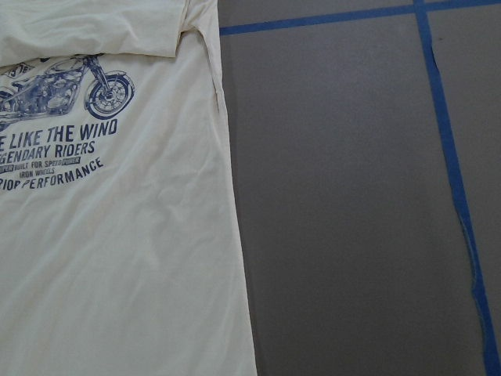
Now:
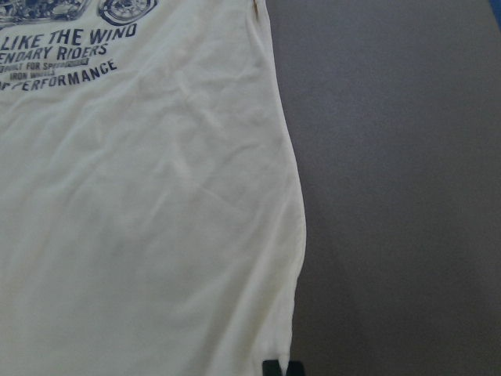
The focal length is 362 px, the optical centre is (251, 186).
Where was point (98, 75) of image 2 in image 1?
[88, 172]
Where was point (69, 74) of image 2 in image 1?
[65, 172]
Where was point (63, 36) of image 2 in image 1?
[58, 134]
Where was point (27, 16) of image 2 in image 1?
[27, 110]
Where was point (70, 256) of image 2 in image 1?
[74, 335]
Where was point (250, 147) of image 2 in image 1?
[206, 240]
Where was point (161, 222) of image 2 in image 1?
[138, 307]
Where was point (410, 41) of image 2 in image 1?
[347, 132]
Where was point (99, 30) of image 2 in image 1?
[86, 125]
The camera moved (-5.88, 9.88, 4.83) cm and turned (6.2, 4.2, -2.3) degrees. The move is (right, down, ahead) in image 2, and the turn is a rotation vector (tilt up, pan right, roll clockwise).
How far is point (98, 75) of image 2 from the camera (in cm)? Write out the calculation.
Match in image 1: (88, 172)
Lens distortion: small
Without the rotation = (88, 172) rotated by (-6.2, -4.2, 2.3) degrees = (55, 204)
Disparity in y = 204 - 75 = 129 px
Pixels from centre = 204 - 186 = 18 px
Depth = (focal length * move down - pixels from centre * move ahead) / disparity = (362 * 9.88 - 18 * 4.83) / 129 = (3576.56 - 86.94) / 129 = 3489.62 / 129 = 27.1 cm
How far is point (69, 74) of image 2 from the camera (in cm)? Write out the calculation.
Match in image 1: (65, 172)
Lens distortion: small
Without the rotation = (65, 172) rotated by (-6.2, -4.2, 2.3) degrees = (30, 203)
Disparity in y = 203 - 74 = 129 px
Pixels from centre = 203 - 186 = 17 px
Depth = (focal length * move down - pixels from centre * move ahead) / disparity = (362 * 9.88 - 17 * 4.83) / 129 = (3576.56 - 82.11) / 129 = 3494.45 / 129 = 27.1 cm
